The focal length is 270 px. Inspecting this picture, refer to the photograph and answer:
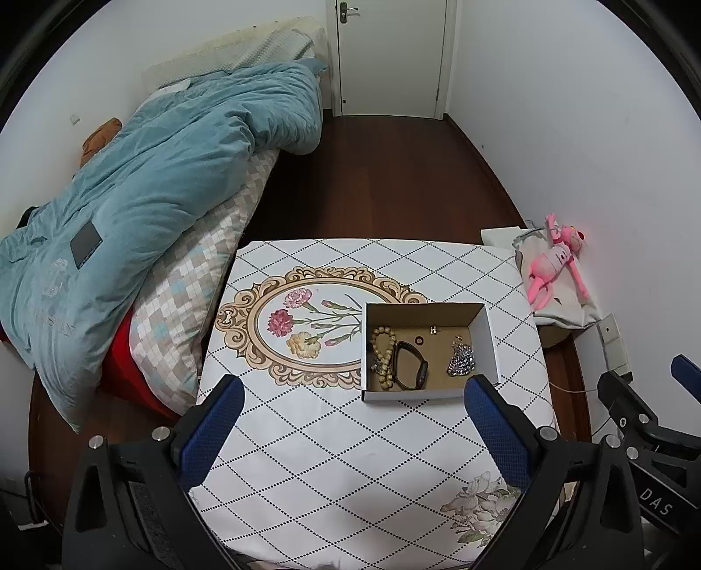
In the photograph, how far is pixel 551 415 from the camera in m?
0.319

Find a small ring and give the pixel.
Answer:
[419, 340]

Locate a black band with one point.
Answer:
(410, 366)

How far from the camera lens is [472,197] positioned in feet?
4.161

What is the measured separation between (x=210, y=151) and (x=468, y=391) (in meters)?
0.609

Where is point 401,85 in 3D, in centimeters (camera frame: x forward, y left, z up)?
(161.5, -38.5, 167.6)

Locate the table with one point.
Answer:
(333, 439)

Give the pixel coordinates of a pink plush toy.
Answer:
(557, 262)

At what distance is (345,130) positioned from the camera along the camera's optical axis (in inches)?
66.46

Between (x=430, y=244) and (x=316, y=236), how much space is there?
2.295ft

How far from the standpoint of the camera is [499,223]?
46.06 inches

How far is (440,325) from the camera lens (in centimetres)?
40.4

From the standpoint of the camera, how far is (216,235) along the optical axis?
1.682 ft

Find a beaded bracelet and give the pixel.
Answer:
(380,351)

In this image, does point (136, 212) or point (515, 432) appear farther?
point (136, 212)

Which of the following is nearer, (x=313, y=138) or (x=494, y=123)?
(x=313, y=138)

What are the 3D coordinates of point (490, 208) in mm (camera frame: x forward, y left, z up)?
(1226, -722, 469)

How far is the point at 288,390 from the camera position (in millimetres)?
365

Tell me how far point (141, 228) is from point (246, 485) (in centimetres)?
45.3

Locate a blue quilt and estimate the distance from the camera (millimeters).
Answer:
[145, 183], 374 millimeters

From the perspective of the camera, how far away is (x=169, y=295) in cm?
41.1

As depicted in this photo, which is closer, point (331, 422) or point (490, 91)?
point (331, 422)

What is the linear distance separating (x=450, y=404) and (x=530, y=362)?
165mm
